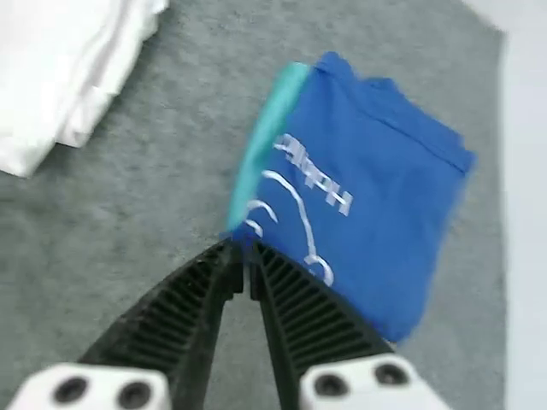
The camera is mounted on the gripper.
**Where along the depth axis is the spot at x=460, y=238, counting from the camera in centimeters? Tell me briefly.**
43.3 centimeters from the camera.

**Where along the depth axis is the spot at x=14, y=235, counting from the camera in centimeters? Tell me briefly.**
20.0 centimeters from the camera.

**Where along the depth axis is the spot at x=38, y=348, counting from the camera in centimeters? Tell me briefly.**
19.9 centimeters from the camera.

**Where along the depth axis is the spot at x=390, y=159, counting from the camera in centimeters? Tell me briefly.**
31.1 centimeters from the camera.

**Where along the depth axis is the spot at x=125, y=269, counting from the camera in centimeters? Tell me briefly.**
22.7 centimeters from the camera.

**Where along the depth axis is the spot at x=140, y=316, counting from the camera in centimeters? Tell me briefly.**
9.5 centimeters from the camera.

